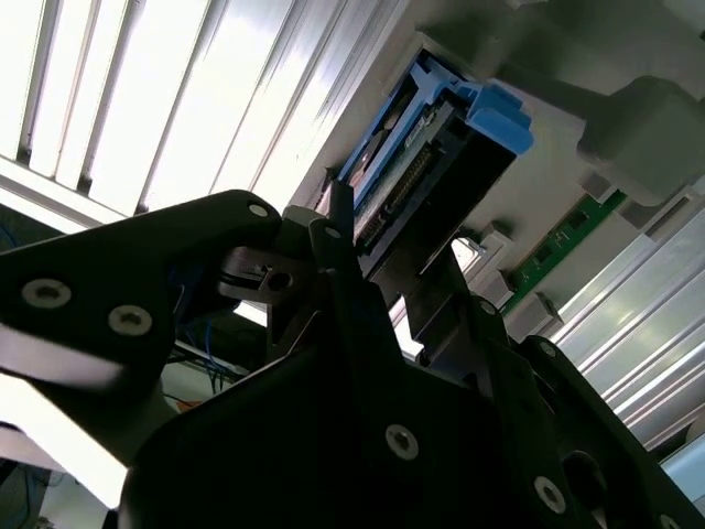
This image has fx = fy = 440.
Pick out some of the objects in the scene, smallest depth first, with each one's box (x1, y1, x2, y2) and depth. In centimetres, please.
gray plastic part: [579, 172, 616, 204]; 25.7 cm
gray plastic part: [618, 186, 705, 241]; 25.8 cm
green circuit board: [501, 192, 626, 314]; 26.2 cm
gray plastic part: [475, 270, 513, 309]; 29.8 cm
gray plastic part: [505, 293, 563, 342]; 30.0 cm

